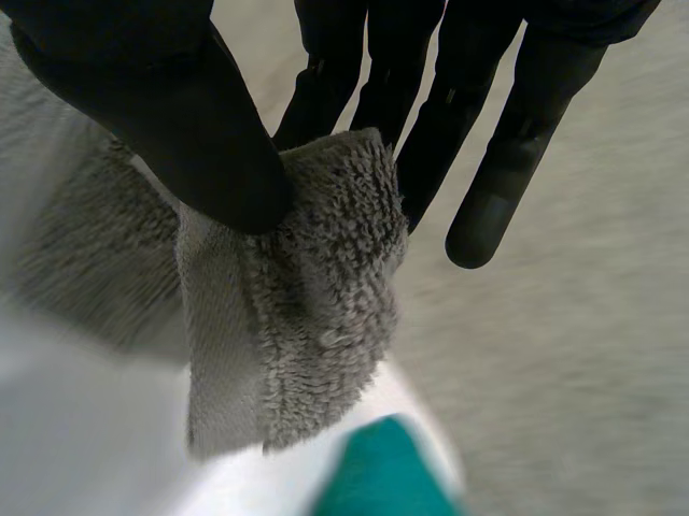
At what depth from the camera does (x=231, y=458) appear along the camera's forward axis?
0.286 meters

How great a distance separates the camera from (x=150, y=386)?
26.8 centimetres

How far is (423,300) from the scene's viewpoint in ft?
2.057

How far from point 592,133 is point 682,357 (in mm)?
313

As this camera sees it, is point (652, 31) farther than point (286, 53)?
No

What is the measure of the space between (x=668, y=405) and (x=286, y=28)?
0.746 m

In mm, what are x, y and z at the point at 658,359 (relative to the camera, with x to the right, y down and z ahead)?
(418, 138, 552)

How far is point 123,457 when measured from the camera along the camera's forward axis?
0.746 feet

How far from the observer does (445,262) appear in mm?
611

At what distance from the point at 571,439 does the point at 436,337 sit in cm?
23.4

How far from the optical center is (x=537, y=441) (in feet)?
1.999

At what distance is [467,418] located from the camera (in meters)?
0.633

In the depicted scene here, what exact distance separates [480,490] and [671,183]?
1.662 feet

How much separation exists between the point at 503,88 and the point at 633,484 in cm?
57.1

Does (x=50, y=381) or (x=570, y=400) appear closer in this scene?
(x=50, y=381)

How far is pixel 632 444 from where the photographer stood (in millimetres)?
575

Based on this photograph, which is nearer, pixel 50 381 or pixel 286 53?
pixel 50 381

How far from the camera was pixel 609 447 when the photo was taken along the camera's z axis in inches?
22.97

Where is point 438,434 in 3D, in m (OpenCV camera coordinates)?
(0.146, 0.270, 0.632)

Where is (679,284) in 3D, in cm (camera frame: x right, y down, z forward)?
(43.1, 3.8, 53.4)

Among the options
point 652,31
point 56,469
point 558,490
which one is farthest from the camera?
point 558,490

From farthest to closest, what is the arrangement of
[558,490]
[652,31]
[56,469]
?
[558,490] > [652,31] > [56,469]

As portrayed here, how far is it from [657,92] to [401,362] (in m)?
0.488
